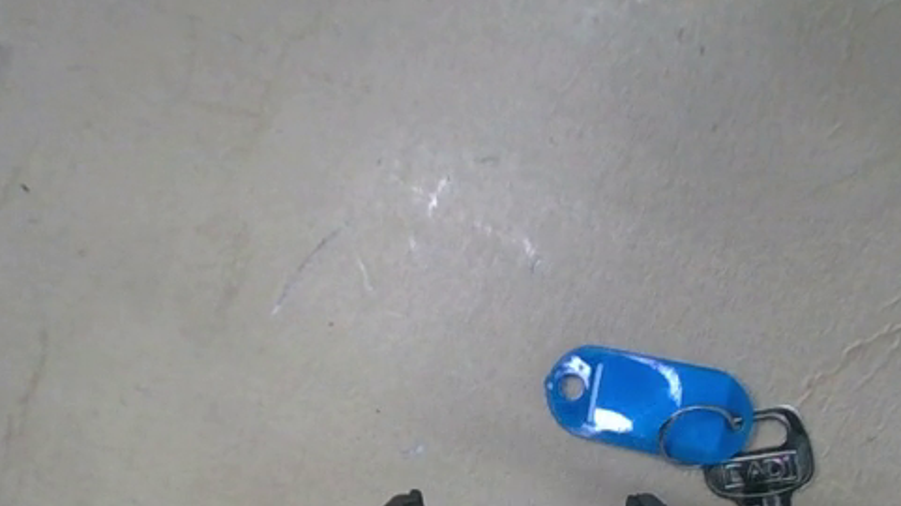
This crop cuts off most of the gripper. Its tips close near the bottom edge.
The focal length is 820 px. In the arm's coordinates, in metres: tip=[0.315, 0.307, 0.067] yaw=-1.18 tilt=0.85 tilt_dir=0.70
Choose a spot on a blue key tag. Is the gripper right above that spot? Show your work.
Blue key tag: at (656, 405)
Where the gripper would land: (598, 460)
Error right in the image ~ 0.015 m
Error up in the image ~ 0.013 m
Image right, in the arm's axes = (cos(yaw), sin(yaw)) = (cos(-1.18), sin(-1.18)) = (0.381, -0.925)
Image up, in the arm's axes = (-sin(yaw), cos(yaw)) = (0.925, 0.381)
Move = error right * image right + error up * image up = 0.015 * (0.381, -0.925) + 0.013 * (0.925, 0.381) = (0.018, -0.009) m
Goal = tip + move = (0.315, 0.307) + (0.018, -0.009) = (0.333, 0.298) m
Distance to move = sqrt(0.018**2 + (-0.009)**2) = 0.02012 m
Lined up (within 0.02 m)? 0.02012 >= 0.02, so no
